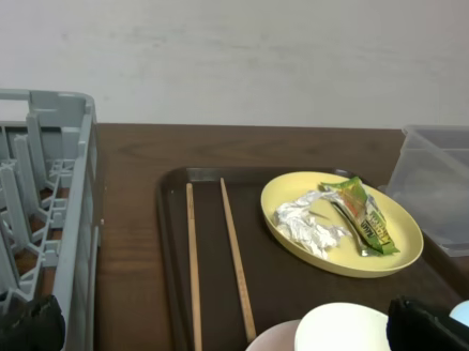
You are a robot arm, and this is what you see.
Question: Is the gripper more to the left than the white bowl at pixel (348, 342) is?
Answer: yes

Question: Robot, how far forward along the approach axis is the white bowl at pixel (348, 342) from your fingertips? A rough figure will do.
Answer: 0.06 meters from the fingertips.

